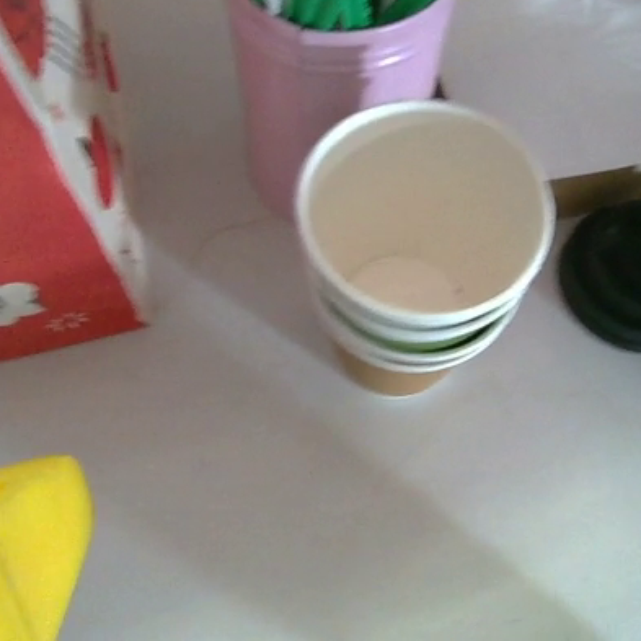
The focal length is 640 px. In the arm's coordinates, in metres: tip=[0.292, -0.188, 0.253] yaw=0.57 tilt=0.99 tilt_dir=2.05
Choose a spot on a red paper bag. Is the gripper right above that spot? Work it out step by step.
Red paper bag: pixel (8, 245)
Spot straight below the gripper: (341, 580)
Gap right in the image: about -0.139 m
Gap up in the image: about 0.109 m
Image right, in the arm's axes = (cos(yaw), sin(yaw)) = (cos(0.57), sin(0.57)) = (0.842, 0.540)
Image up, in the arm's axes = (-sin(yaw), cos(yaw)) = (-0.540, 0.842)
Move = gap right * image right + gap up * image up = -0.139 * (0.842, 0.540) + 0.109 * (-0.540, 0.842) = (-0.176, 0.017) m
Goal = tip + move = (0.292, -0.188) + (-0.176, 0.017) = (0.116, -0.171) m
Length of the move = sqrt((-0.176)^2 + 0.017^2) = 0.177 m
Lined up (within 0.02 m)? 0.177 >= 0.02, so no
